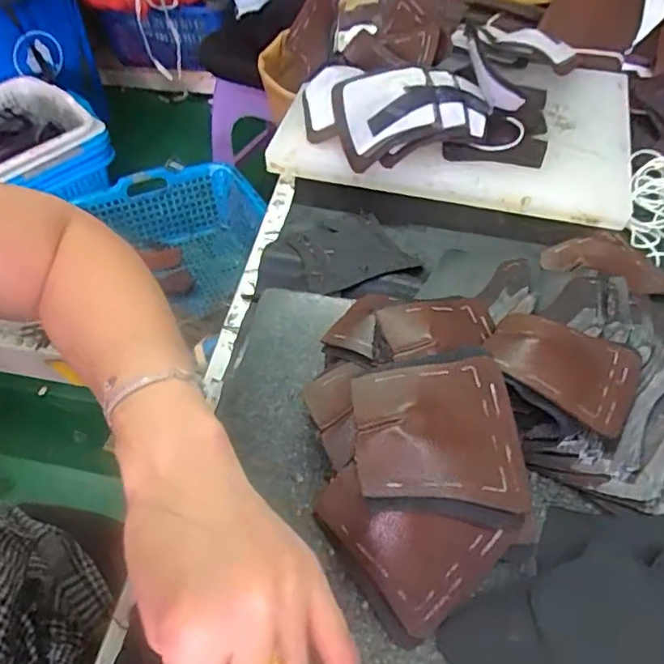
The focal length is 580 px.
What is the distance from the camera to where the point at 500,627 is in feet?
0.854

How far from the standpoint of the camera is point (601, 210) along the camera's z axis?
446 mm

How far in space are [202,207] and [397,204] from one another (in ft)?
2.825

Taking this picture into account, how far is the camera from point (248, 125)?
1.767 m

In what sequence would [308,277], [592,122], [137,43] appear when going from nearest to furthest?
[308,277] < [592,122] < [137,43]

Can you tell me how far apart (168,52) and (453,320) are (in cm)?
207.0

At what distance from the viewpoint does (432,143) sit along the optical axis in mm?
470

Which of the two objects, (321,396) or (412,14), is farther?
(412,14)

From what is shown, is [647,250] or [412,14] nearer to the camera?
[647,250]

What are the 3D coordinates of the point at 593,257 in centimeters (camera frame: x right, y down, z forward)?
(19.6, -5.6, 43.5)

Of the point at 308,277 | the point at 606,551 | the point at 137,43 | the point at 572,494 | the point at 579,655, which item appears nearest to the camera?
the point at 579,655

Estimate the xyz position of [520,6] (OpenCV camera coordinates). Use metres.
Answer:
(0.216, -0.373, 0.662)

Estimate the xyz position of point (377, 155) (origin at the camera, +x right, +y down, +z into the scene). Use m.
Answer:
(0.037, -0.142, 0.464)

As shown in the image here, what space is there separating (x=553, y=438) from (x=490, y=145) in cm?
27.0

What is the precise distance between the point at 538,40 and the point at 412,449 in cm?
46.2

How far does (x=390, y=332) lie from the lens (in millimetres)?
323

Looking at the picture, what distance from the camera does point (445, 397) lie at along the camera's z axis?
0.290m

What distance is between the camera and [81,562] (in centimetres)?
39.9

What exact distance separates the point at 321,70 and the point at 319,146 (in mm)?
74

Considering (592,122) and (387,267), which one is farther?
(592,122)

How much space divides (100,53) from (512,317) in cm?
239.5

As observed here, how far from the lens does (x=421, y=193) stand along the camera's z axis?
480mm

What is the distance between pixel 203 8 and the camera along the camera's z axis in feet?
6.391
